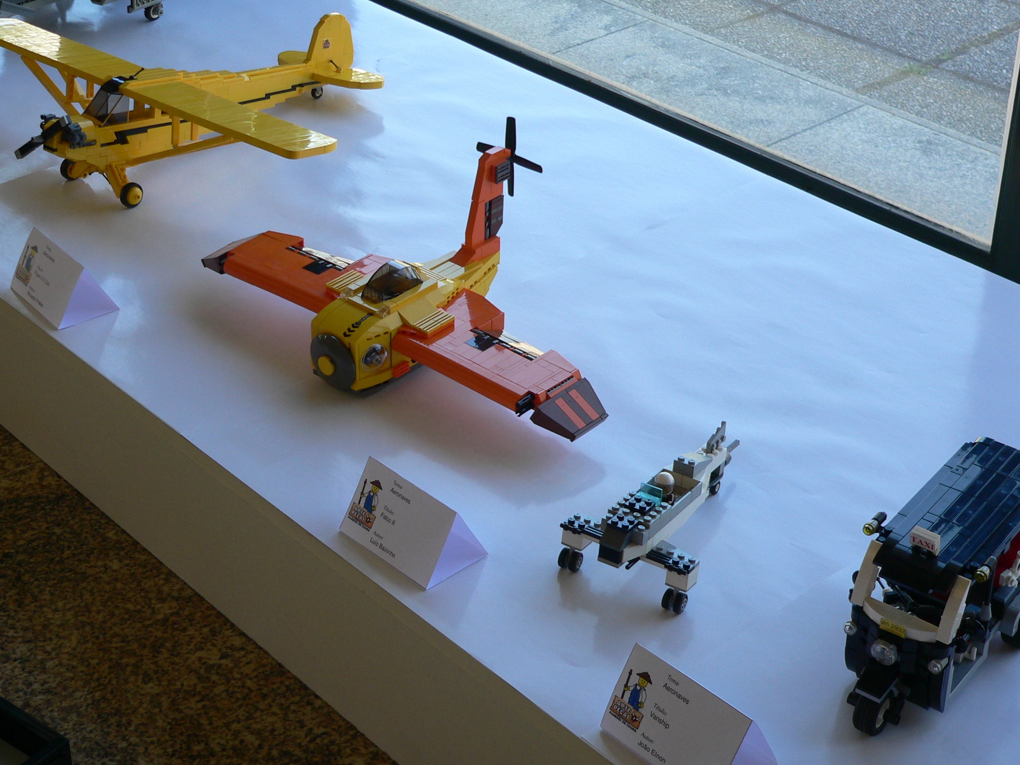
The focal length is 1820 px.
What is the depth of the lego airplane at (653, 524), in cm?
127.0
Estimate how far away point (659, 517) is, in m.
1.236
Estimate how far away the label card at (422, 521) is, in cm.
126.9
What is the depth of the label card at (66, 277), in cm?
157.3
